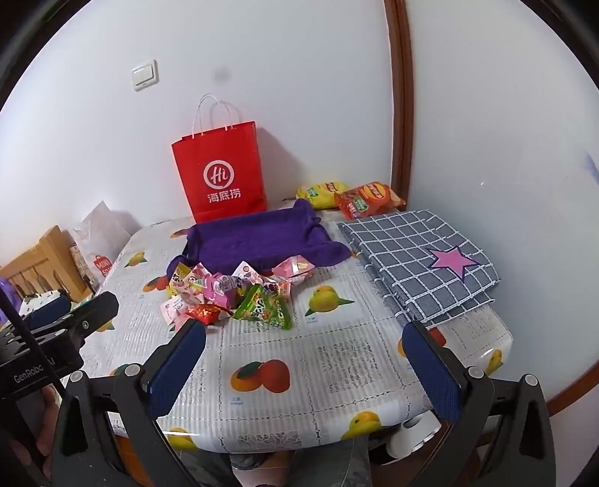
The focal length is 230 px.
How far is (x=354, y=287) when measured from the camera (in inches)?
16.55

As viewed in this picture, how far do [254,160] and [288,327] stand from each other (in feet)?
1.44

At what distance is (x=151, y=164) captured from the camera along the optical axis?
63.4 centimetres

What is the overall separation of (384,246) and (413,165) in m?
0.43

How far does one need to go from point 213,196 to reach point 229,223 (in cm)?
9.7

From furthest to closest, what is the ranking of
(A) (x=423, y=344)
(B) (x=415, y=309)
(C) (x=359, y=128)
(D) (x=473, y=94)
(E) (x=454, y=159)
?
(C) (x=359, y=128) → (E) (x=454, y=159) → (D) (x=473, y=94) → (B) (x=415, y=309) → (A) (x=423, y=344)

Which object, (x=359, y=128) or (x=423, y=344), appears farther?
(x=359, y=128)

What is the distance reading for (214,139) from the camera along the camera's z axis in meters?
0.53

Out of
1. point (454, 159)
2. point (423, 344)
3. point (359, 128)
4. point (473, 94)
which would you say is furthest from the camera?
point (359, 128)

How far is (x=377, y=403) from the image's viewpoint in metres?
0.23

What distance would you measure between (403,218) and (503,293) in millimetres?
330

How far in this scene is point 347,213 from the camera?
613 mm

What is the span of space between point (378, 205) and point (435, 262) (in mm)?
260

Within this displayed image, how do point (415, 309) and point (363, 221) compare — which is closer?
point (415, 309)

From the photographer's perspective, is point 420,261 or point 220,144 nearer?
point 420,261

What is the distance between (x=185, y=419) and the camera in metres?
0.22

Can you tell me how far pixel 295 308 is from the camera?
39.1 centimetres

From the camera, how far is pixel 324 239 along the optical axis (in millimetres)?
492

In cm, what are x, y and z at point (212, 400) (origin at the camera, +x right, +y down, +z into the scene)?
(-12.1, 21.3, 25.0)

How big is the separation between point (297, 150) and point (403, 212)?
0.38 meters

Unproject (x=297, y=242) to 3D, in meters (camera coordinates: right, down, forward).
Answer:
(-0.005, -0.003, 0.554)

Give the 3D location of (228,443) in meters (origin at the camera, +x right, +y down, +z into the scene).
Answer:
(-0.093, 0.250, 0.202)

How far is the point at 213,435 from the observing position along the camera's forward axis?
0.21 metres
